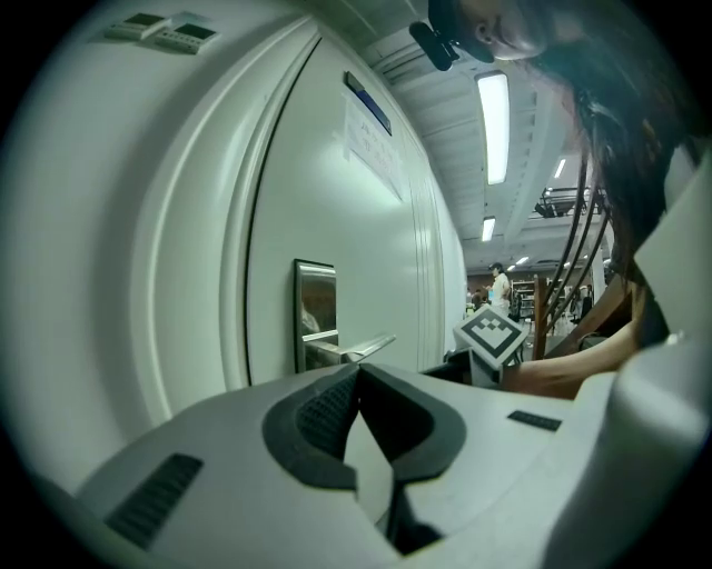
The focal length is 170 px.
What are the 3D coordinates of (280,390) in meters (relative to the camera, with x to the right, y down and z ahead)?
(-0.037, 0.052, 0.069)

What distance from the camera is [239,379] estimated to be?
144mm

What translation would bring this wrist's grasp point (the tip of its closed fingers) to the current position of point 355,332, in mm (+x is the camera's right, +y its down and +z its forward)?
(-11, 38, 190)

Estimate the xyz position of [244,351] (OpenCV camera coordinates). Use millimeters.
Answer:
(-122, 74, 154)

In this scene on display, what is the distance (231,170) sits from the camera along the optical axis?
138 millimetres

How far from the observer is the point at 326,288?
24.0 centimetres

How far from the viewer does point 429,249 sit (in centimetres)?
78.1

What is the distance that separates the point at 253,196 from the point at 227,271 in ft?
0.314

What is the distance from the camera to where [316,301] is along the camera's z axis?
0.735ft

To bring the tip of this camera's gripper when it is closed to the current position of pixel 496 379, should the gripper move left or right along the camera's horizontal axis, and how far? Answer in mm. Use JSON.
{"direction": "right", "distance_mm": 115}

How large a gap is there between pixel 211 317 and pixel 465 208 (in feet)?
10.643

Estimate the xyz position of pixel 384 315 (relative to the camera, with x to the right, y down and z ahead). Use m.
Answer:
(0.065, 0.075, 0.391)

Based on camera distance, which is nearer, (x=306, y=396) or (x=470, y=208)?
(x=306, y=396)

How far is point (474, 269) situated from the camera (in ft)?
13.452

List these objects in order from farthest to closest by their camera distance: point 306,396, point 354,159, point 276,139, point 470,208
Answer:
point 470,208 → point 354,159 → point 276,139 → point 306,396

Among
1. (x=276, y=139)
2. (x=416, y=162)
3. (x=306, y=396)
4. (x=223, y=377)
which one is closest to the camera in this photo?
(x=306, y=396)

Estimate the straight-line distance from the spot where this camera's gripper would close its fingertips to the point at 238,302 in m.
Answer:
0.143

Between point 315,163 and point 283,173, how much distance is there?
0.244 feet

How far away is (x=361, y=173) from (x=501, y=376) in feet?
1.403

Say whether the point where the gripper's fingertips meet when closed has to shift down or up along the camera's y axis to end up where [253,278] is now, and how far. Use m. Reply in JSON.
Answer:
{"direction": "up", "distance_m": 0.059}

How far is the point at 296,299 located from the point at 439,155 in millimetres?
2100

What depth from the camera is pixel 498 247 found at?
3453mm

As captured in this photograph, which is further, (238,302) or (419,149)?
(419,149)

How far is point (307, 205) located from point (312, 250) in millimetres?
70

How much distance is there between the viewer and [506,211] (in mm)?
2249

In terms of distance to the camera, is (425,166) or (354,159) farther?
(425,166)

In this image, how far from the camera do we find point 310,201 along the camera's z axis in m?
0.237
